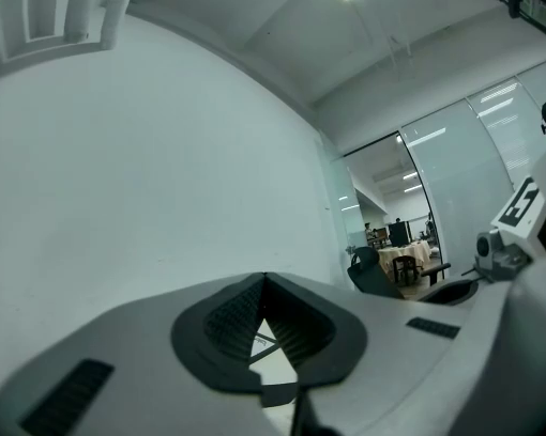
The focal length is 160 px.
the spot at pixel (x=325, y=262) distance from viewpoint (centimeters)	116.9
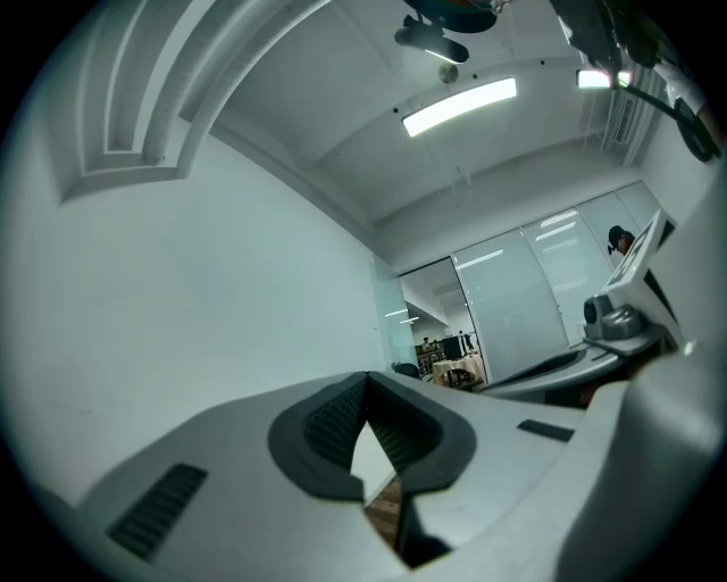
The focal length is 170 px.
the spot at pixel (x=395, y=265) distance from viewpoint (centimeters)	263.3
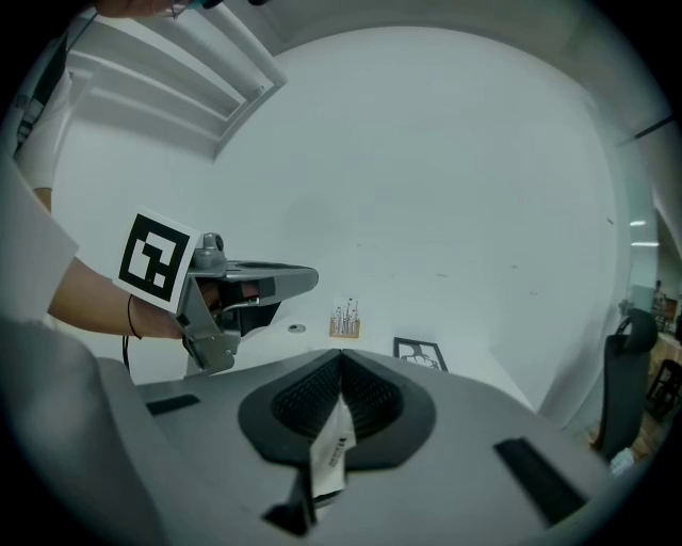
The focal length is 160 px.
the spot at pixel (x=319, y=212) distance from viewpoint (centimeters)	55.9
